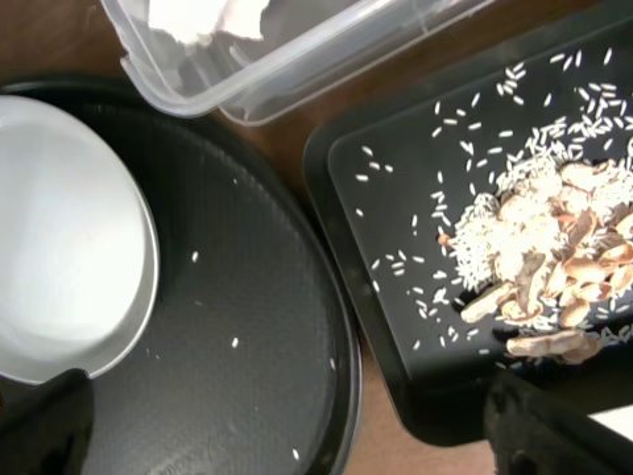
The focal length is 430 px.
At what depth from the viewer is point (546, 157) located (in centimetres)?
23.6

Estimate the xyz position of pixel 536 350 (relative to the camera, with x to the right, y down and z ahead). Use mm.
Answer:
(126, 65, 254)

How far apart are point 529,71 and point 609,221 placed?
3.55 inches

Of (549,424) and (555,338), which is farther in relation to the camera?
(555,338)

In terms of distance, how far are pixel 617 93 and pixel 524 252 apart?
93 mm

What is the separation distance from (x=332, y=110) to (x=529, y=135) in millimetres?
106

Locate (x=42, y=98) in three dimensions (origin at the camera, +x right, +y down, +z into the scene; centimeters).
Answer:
(-16.9, -8.6, 25.1)

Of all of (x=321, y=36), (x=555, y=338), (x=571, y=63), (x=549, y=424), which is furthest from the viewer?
(x=555, y=338)

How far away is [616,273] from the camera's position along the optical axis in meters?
0.241

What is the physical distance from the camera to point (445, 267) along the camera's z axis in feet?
0.834

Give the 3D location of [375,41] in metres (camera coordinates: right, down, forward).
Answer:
(0.031, -0.104, 0.230)

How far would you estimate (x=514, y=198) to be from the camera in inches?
9.36

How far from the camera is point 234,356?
0.278 metres

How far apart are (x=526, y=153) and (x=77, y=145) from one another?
266 millimetres

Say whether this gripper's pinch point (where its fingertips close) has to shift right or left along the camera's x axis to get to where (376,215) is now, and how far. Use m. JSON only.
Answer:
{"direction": "right", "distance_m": 0.041}

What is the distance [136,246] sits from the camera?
26.9cm

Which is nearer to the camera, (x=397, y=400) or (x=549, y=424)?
(x=549, y=424)

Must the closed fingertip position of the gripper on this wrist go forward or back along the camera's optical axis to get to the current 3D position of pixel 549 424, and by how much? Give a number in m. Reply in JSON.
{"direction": "back", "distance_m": 0.019}

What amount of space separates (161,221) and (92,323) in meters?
0.092

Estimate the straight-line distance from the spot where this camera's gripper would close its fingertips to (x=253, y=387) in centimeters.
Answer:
19.9

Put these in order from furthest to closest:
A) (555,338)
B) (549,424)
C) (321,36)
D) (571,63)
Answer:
(555,338), (571,63), (321,36), (549,424)

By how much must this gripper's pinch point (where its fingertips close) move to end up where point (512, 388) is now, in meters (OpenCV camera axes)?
(0.046, -0.004, -0.007)

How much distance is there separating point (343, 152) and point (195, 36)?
102mm

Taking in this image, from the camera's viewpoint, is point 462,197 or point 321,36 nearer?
point 321,36

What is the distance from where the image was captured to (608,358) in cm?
25.0

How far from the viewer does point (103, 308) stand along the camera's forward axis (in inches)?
11.08

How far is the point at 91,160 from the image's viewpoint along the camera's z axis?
0.857ft
